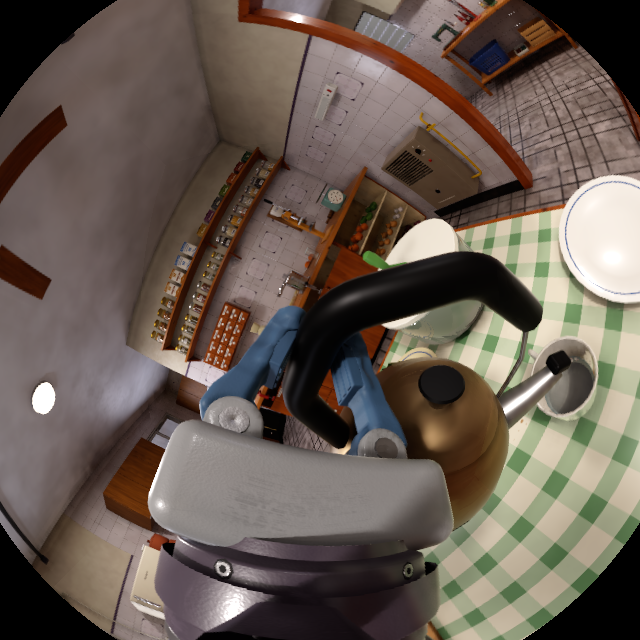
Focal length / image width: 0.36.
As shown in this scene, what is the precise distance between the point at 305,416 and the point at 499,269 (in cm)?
12.2

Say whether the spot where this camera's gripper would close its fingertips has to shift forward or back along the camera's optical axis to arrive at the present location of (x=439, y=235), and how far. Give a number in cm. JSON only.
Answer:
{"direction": "forward", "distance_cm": 22.1}

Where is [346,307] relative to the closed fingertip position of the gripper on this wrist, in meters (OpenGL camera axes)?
(0.011, 0.011, 0.041)

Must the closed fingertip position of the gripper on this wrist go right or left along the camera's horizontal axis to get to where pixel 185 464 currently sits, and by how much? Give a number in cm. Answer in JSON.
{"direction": "left", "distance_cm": 2.4}

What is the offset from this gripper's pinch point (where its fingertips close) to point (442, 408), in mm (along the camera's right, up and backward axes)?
(80, -51, -1)

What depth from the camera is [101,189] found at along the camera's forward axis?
31.00 inches

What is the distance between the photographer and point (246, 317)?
6.736ft

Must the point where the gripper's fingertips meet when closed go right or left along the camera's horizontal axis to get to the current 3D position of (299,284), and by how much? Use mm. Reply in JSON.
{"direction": "left", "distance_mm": 151}

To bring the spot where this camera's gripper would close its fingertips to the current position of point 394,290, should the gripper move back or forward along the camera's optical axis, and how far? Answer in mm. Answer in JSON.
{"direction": "back", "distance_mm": 46}

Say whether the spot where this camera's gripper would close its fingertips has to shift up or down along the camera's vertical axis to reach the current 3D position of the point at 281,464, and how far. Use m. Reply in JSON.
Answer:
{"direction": "down", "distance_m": 0.023}

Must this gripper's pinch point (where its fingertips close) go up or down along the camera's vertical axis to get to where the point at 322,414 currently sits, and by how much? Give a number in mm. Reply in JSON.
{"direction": "down", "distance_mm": 50}

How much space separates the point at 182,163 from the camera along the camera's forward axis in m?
1.52

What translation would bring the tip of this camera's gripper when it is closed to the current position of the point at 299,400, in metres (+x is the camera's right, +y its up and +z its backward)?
(-0.009, -0.036, 0.009)

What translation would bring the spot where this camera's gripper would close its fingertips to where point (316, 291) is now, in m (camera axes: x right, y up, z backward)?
(-0.034, 0.295, -2.180)

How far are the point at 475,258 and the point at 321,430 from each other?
12.7 centimetres

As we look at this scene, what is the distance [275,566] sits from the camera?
0.02m

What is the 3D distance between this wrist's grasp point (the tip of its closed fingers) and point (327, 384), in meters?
1.86

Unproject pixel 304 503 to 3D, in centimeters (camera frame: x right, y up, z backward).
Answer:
(-0.3, -3.6, -3.4)

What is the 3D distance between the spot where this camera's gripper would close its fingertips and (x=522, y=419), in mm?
327

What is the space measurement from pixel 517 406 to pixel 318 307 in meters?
0.19
